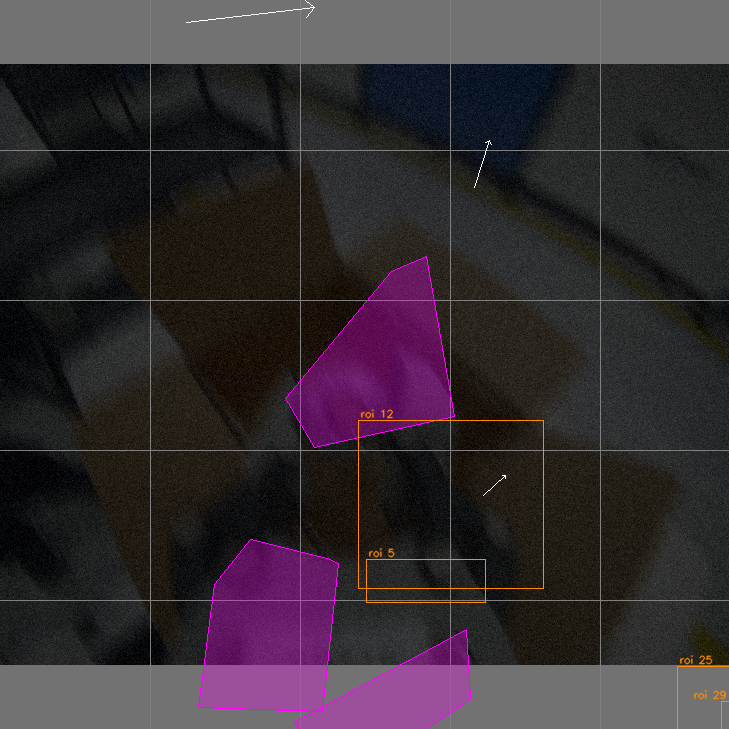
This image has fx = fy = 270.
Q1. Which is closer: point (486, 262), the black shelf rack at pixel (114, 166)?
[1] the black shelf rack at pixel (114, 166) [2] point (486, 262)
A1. 1

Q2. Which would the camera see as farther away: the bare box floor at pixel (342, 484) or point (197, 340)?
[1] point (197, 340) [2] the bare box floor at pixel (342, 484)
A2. 2

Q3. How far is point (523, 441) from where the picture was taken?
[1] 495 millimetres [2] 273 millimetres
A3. 2

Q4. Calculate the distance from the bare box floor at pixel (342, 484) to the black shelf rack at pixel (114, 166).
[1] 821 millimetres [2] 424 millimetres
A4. 1

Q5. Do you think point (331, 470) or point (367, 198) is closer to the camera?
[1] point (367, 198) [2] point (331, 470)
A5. 2

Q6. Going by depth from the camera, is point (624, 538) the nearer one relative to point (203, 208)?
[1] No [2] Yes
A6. 2

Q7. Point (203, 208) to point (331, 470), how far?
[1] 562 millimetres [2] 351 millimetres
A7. 2

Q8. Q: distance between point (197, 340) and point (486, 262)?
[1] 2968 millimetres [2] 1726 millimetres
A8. 2

